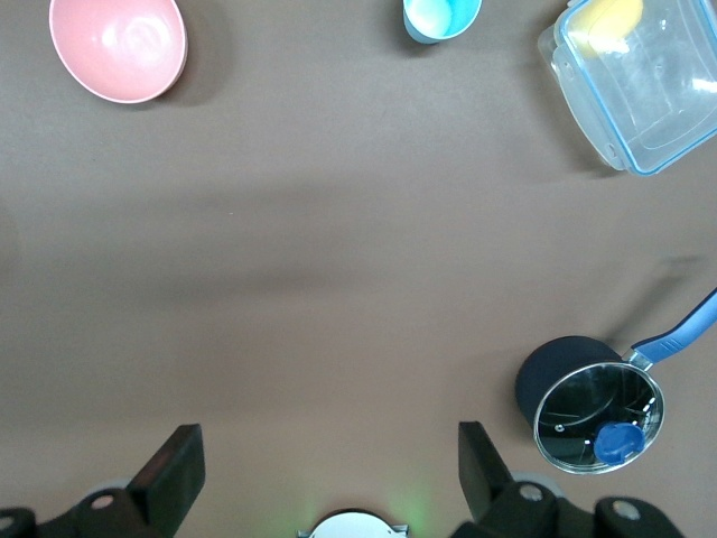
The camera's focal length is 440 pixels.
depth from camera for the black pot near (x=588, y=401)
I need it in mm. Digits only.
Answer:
605
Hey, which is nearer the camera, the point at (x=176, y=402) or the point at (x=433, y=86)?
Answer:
point at (x=433, y=86)
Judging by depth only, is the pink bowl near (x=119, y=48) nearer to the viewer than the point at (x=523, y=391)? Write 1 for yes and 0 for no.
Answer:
1
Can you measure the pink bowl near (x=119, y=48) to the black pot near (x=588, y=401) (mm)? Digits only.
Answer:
744
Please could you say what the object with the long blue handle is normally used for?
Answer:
Cooking or heating food
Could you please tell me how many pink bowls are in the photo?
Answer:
One pink bowl
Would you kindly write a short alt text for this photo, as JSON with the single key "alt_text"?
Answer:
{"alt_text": "Kitchen items spread out on a plain grey-brown surface, with dark gripper fingers at the bottom edge."}
